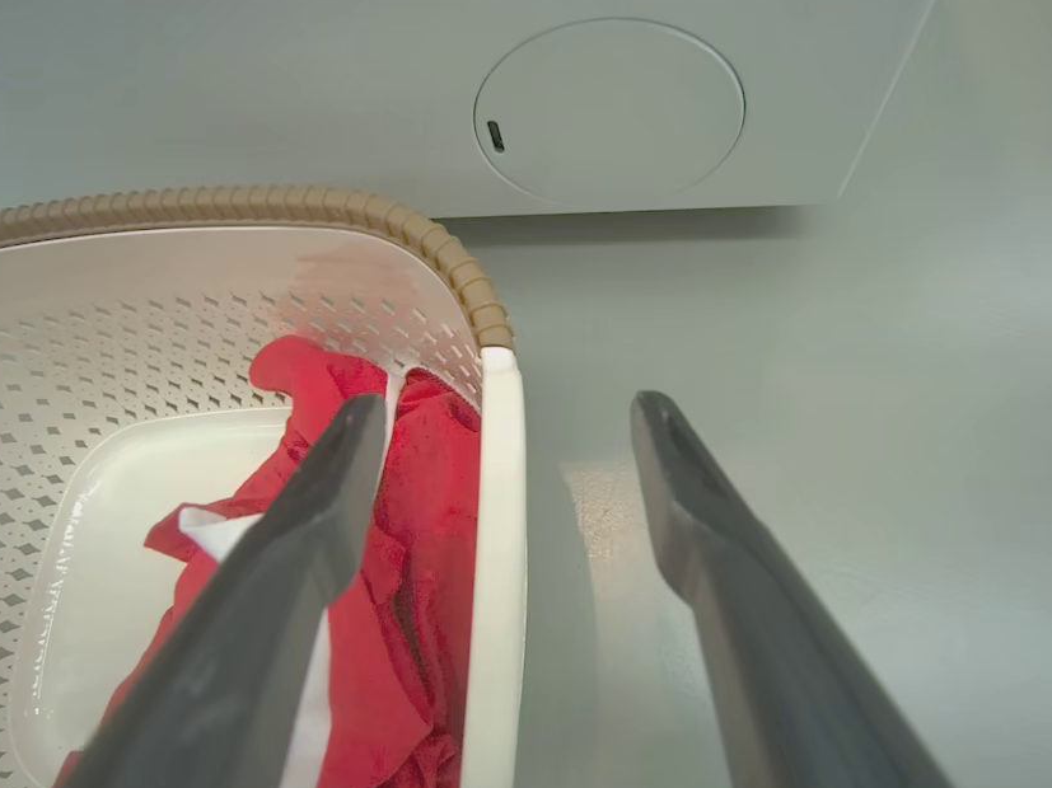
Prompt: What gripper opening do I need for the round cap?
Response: 10.9 centimetres

